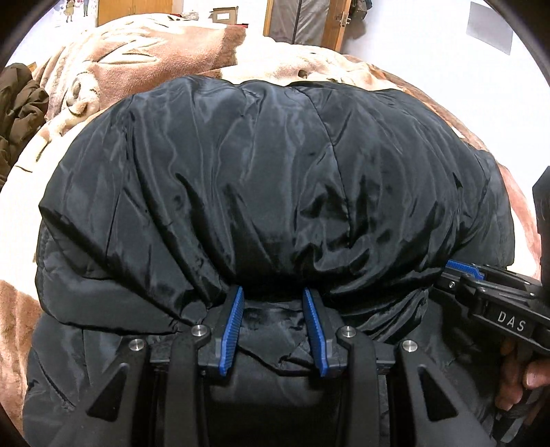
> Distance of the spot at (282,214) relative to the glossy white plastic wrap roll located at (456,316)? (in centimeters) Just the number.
no glossy white plastic wrap roll in this image
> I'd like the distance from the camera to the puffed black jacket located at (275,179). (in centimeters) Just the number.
9.2
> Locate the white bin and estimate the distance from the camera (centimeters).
no white bin in this image
